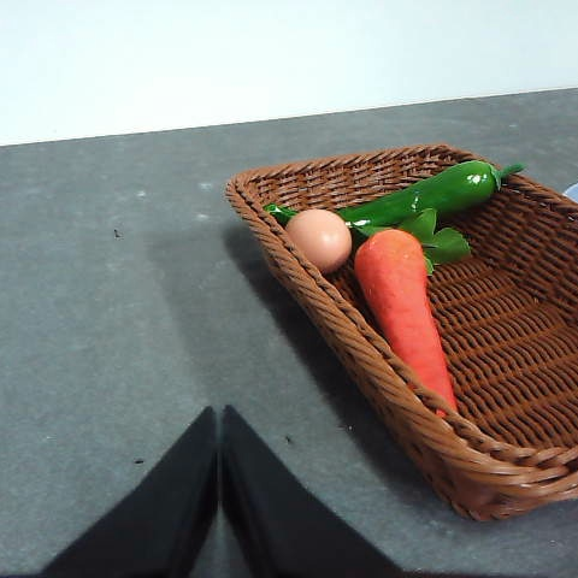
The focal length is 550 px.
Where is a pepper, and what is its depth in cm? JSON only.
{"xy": [440, 194], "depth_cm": 37.9}
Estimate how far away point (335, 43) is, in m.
0.690
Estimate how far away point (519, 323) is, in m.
0.324
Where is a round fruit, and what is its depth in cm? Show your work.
Pixel: (319, 239)
Edge pixels: (298, 213), (346, 261)
Size in pixels = √((346 - 298)² + (261 - 213)²) = 68 px
True size ≈ 4.5 cm
Depth = focal length × true size / size in pixels = 550 × 4.5 / 68 = 36.4 cm
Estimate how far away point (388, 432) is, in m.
0.272
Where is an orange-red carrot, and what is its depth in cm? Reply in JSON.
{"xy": [403, 302], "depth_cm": 29.4}
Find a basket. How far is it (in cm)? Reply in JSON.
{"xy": [355, 342], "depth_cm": 23.4}
